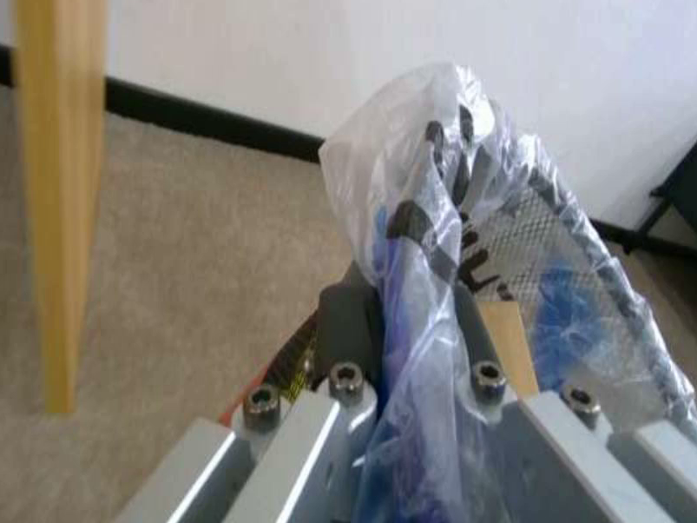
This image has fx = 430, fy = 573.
quick check: the spot at pixel (554, 247) or the spot at pixel (227, 45) closer to cam?
the spot at pixel (554, 247)
Measure the spot at pixel (312, 30) to the spot at pixel (508, 200), straight line. In centimetres, please.
about 69.7 centimetres
Which sits in front relative to the camera, the spot at pixel (312, 30) or the spot at pixel (627, 186)?
the spot at pixel (312, 30)
how far the spot at pixel (627, 186) from the spot at pixel (656, 189)
In centimetres, please.
about 13.7 centimetres
The spot at pixel (117, 294) closer than the spot at pixel (508, 200)?
no
Give the depth of the spot at pixel (656, 189) relative to the camera. In centimetres, please.
about 137.7 centimetres
Work out how far the spot at pixel (117, 294) is from the spot at pixel (554, 247). In centimetres, please.
about 56.1 centimetres
